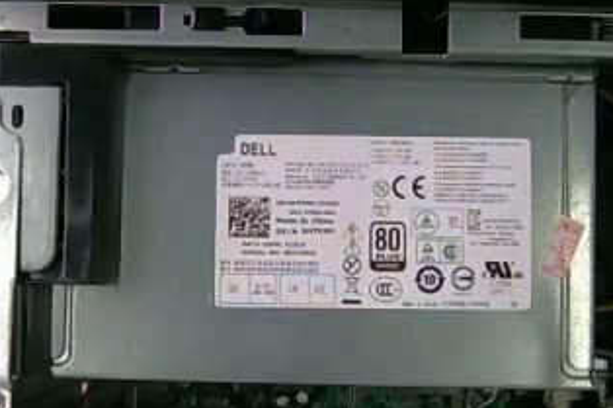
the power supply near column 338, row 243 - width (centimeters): 8
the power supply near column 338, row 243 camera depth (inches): 7
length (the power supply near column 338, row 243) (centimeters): 12
